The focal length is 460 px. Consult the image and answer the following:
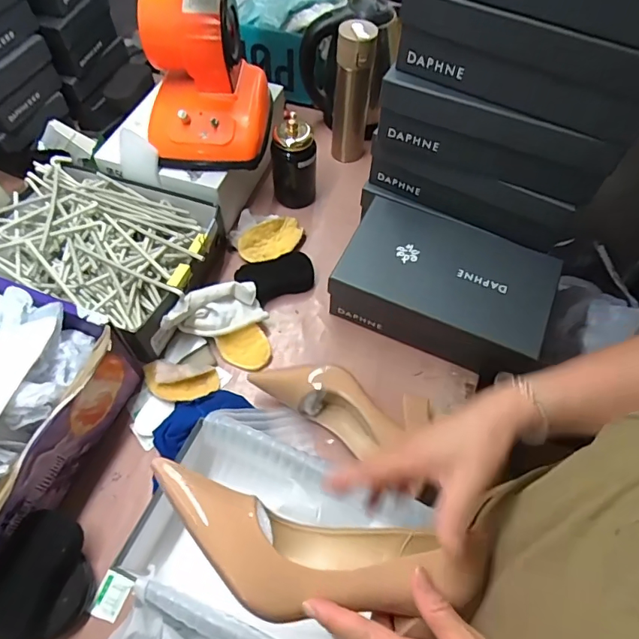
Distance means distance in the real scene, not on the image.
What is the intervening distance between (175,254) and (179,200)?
0.355 ft

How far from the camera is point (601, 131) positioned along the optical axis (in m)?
0.52

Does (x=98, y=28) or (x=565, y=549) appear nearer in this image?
(x=565, y=549)

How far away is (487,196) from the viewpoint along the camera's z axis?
65.2 centimetres

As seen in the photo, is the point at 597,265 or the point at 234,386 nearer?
the point at 234,386

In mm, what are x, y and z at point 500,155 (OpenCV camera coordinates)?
(231, -208, 591)

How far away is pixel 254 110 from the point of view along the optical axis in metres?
0.73

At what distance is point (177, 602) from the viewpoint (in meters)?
0.45

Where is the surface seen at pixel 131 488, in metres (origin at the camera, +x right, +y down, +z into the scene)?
(-0.242, 0.218, 0.591)

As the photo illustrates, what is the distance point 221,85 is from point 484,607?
0.73m

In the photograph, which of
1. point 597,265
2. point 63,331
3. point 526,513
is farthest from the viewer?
point 597,265

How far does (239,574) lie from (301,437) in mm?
320

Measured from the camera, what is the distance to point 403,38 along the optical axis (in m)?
0.55

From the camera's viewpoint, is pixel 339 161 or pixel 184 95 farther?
pixel 339 161

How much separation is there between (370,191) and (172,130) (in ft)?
1.05

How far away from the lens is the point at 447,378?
0.68m

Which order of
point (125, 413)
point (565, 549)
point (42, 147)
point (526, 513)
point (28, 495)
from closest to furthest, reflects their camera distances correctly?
point (565, 549), point (526, 513), point (28, 495), point (125, 413), point (42, 147)

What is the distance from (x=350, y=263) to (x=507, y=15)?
332 mm

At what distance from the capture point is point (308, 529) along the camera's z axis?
0.38 meters

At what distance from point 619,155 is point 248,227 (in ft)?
1.72

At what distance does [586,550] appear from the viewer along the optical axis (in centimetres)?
25.4

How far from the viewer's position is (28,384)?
1.639ft

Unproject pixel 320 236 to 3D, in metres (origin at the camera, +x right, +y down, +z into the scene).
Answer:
(0.001, -0.149, 0.829)
